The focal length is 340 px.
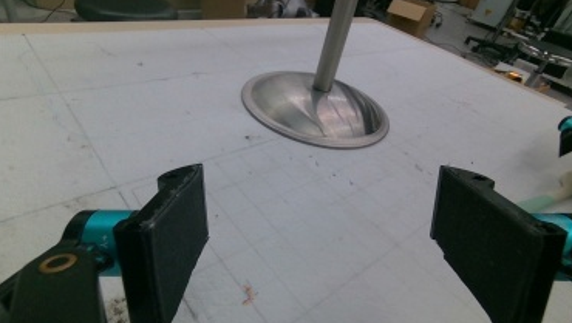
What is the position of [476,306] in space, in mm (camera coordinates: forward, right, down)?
(184, 107, 82)

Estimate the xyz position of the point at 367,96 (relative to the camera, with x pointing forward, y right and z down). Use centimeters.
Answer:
(37.3, 9.0, -7.2)

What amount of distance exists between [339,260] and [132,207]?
0.124 metres

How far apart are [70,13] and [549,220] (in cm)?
223.7

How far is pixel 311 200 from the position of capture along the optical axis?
0.751 ft

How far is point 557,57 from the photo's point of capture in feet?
5.583

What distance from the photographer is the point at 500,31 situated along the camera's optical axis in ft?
10.640

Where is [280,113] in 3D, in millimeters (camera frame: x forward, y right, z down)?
(304, -5, -43)

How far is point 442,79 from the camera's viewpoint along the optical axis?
0.487 metres

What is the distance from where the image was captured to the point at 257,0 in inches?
104.78

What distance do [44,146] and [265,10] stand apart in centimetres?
259.5

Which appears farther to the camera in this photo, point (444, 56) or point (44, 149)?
point (444, 56)

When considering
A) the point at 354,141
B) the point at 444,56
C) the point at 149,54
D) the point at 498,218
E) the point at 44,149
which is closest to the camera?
the point at 498,218

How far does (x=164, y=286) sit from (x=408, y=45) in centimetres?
62.6

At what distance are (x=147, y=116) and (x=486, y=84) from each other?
487mm

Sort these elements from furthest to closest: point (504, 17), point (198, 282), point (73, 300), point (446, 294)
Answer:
point (504, 17), point (446, 294), point (198, 282), point (73, 300)

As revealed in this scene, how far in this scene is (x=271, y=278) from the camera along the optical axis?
0.175 m

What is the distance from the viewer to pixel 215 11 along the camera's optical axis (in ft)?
7.231

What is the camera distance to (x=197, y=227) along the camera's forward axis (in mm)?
96

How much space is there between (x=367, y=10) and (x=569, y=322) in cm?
362.6

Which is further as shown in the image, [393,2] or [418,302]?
[393,2]

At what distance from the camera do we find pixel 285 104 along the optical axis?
316 millimetres

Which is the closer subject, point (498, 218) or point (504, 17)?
point (498, 218)
